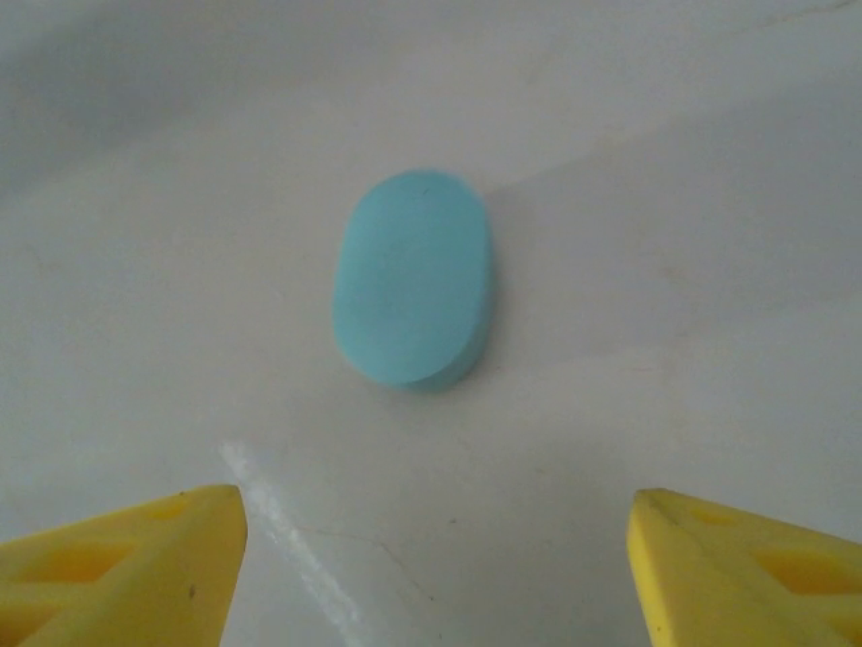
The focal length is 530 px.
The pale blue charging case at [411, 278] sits 136 millimetres from the camera.
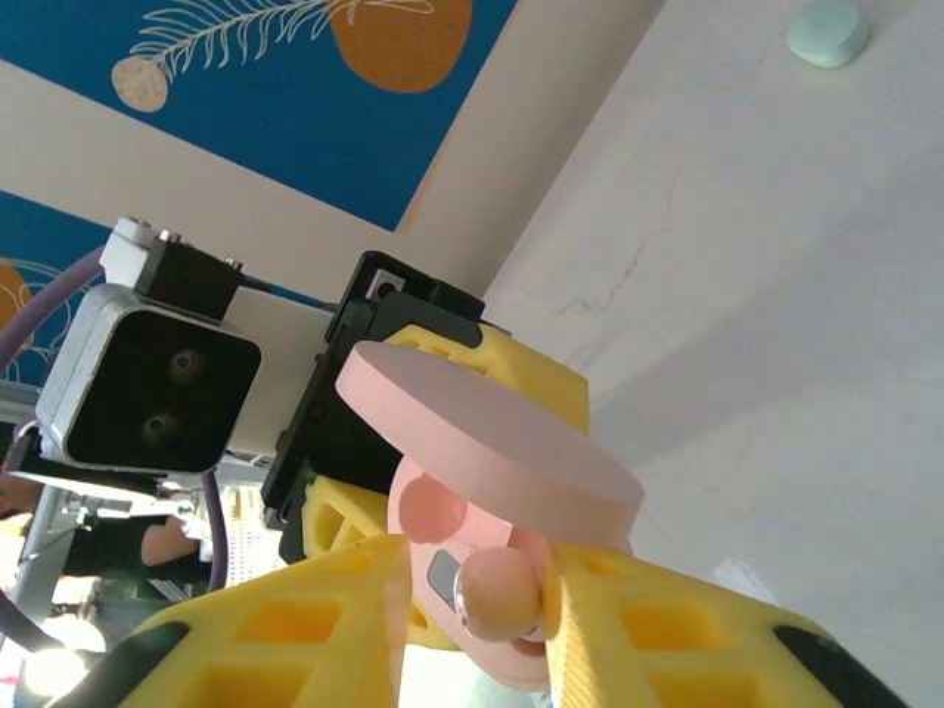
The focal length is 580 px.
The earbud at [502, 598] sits 90 millimetres from the camera.
